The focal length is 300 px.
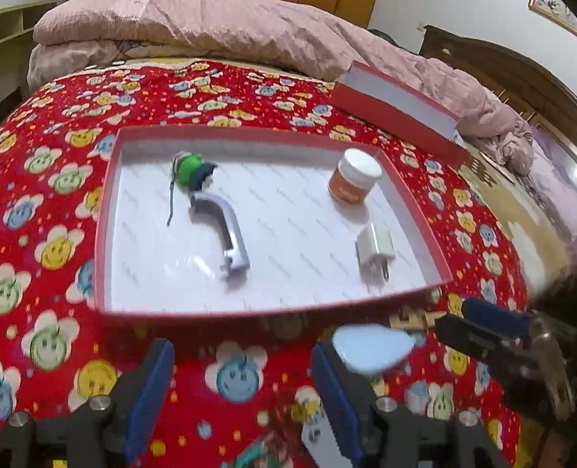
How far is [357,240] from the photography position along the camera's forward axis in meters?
0.257

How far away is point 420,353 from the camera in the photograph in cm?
22.1

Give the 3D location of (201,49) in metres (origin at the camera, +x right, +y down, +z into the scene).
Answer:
(-0.196, -0.479, 0.618)

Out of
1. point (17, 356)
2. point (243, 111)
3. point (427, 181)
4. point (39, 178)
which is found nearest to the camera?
point (17, 356)

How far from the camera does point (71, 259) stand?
6.60 inches

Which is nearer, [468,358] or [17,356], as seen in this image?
[17,356]

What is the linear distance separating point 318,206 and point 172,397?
0.203 meters

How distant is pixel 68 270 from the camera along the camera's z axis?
162 millimetres

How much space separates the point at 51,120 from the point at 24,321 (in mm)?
293

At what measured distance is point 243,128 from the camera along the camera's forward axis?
26.4 centimetres

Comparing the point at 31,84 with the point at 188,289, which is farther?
the point at 31,84

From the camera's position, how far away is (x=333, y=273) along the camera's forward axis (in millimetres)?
233

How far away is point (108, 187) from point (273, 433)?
7.88 inches

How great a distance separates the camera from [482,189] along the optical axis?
1.817 ft

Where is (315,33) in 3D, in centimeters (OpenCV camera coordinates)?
(10.0, -57.1, 69.1)

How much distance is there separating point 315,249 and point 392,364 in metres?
0.110

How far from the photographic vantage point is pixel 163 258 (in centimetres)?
19.0

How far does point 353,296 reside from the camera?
22.7cm

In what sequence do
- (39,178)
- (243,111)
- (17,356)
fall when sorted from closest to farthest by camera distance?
(17,356) → (39,178) → (243,111)

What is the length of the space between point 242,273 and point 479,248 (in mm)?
331

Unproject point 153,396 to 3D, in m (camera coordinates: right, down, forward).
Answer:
(-0.043, 0.053, 0.078)

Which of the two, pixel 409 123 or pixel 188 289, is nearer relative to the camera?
pixel 188 289

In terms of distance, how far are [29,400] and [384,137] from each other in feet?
1.869
